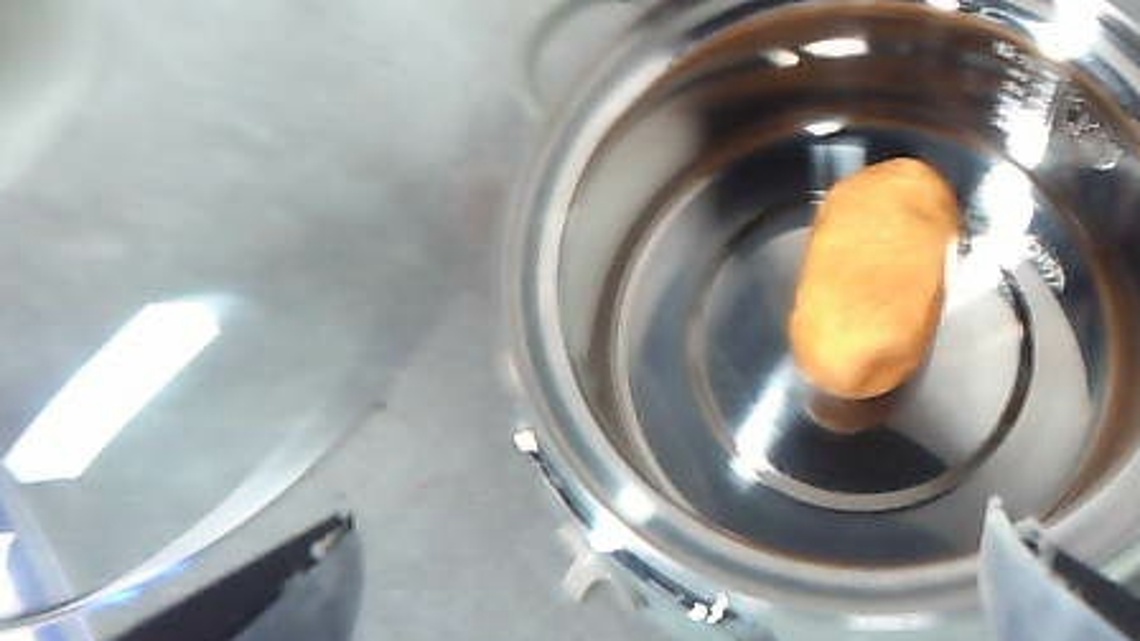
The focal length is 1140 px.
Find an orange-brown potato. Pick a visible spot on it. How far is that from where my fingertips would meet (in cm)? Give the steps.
Where the fingertips would meet: pixel (691, 543), depth ≈ 13.4 cm
Orange-brown potato: pixel (874, 278), depth ≈ 38.9 cm
Ahead = object depth − fingertip depth = 38.9 − 13.4 = 25.5 cm
Right of the fingertips ≈ 6.2 cm
Down from the fingertips ≈ -4.1 cm
Total distance = √(ahead² + right² + down²) = √(25.5² + 6.2² + (-4.1)²) = 26.6 cm
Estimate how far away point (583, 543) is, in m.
0.368
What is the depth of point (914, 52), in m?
0.413
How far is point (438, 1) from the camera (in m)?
0.581
